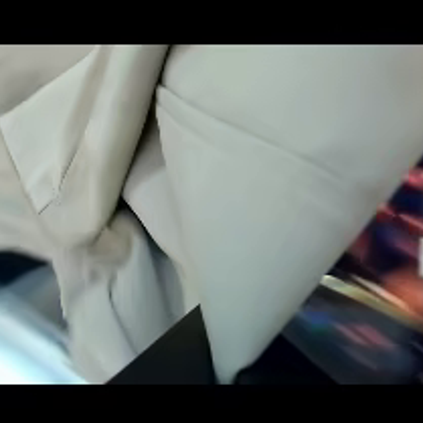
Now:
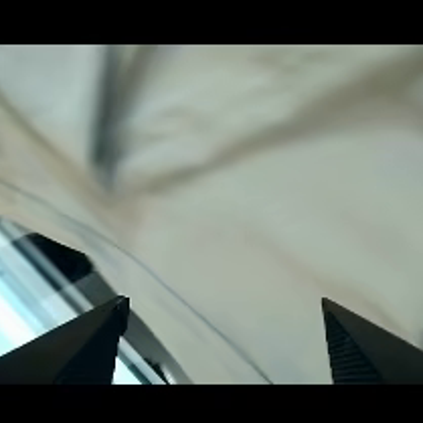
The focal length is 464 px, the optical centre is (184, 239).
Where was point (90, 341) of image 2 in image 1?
on the gripper
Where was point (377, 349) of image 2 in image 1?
on the gripper
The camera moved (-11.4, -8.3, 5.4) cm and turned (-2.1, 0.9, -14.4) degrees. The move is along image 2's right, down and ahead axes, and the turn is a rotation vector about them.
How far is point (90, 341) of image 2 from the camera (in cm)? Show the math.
Same point in image 1: it moves with the camera, so can't triangulate
Depth: about 13.1 cm
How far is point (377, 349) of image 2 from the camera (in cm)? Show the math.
Same point in image 1: it moves with the camera, so can't triangulate
Depth: about 12.2 cm
